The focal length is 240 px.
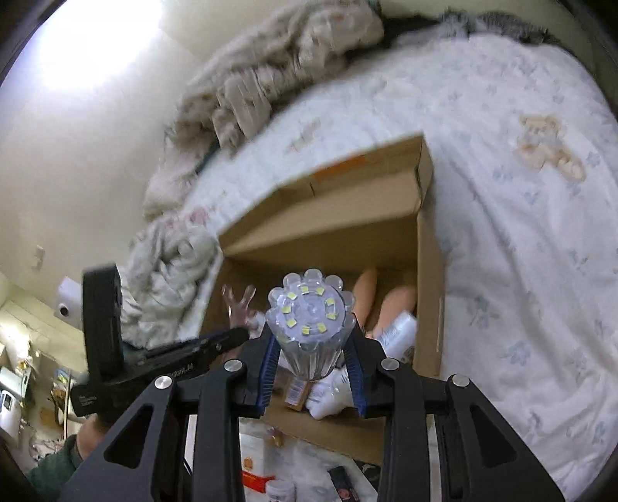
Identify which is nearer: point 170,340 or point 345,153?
point 345,153

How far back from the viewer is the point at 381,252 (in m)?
0.230

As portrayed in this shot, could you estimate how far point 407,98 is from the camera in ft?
1.264

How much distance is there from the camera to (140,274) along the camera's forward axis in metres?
0.525

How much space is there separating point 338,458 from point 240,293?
267 millimetres

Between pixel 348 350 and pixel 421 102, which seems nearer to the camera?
pixel 348 350

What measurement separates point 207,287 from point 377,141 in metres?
0.495

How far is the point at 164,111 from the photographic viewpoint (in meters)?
1.112

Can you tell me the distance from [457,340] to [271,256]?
237 millimetres

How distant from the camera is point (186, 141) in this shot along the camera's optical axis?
3.928 feet

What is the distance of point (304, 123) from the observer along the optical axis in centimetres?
63.4

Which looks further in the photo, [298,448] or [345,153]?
[345,153]

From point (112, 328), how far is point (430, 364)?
0.765ft

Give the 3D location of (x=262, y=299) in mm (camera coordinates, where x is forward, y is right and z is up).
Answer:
(376, -77, -67)

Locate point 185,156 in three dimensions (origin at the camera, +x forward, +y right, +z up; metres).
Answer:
(1.228, -0.766, 0.622)

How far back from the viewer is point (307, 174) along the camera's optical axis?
1.309 feet

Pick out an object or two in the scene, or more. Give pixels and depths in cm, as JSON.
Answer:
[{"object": "LED corn bulb", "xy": [311, 309], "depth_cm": 9.6}]

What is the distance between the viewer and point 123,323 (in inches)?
22.79
